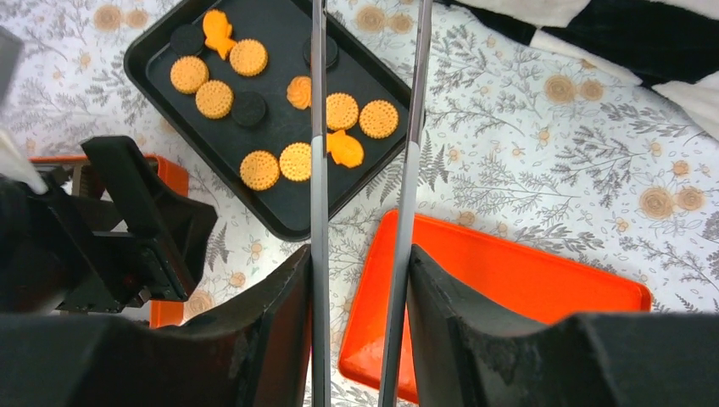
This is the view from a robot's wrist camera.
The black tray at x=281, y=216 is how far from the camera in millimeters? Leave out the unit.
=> 451
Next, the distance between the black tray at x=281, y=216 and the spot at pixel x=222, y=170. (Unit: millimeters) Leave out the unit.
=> 89
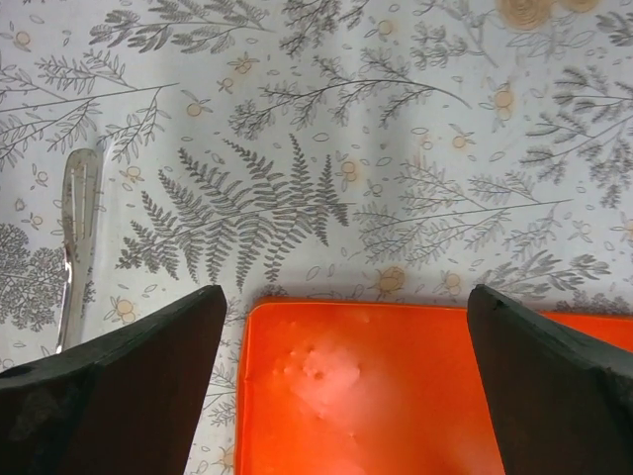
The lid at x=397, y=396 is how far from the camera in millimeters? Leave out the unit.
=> 311
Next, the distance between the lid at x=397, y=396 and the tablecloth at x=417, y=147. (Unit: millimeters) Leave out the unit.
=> 180
